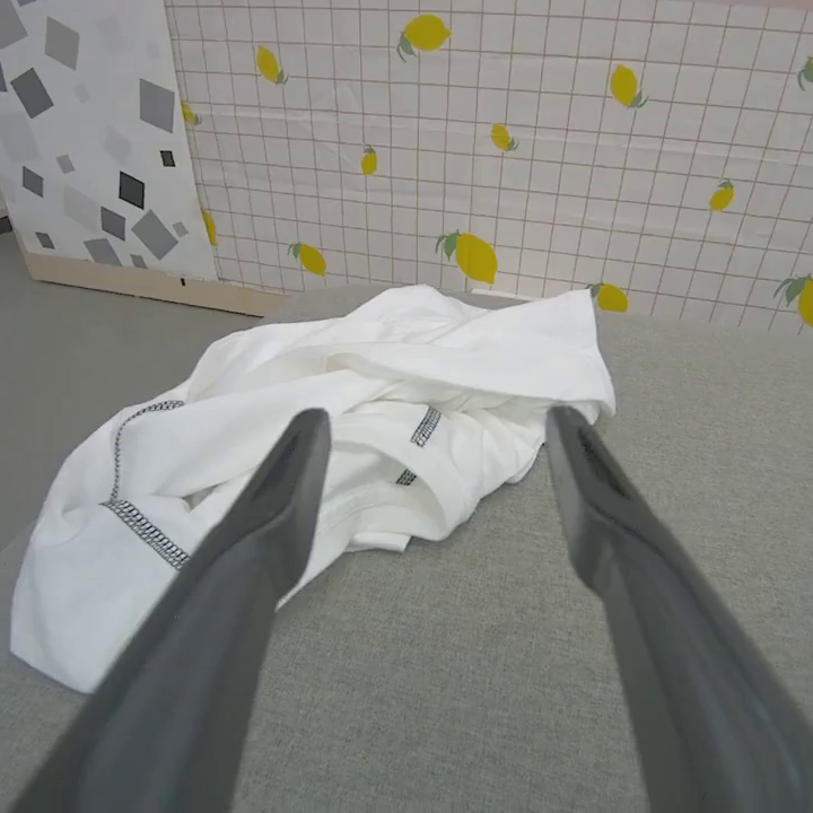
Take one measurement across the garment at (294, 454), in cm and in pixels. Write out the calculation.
Physical size: about 34.0 cm
Edge pixels: (20, 573), (594, 325)
Apparent size = sqrt((594 - 20)^2 + (573 - 325)^2) = 625 px
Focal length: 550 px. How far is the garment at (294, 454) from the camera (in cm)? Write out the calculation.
Distance = focal length * physical size / apparent size = 550 * 34.0 / 625 = 29.9 cm
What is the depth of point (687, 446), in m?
0.324
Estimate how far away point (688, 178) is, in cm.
85.9
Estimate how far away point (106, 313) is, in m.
1.264
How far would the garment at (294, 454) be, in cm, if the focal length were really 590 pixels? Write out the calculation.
Distance = focal length * physical size / apparent size = 590 * 34.0 / 625 = 32.1 cm
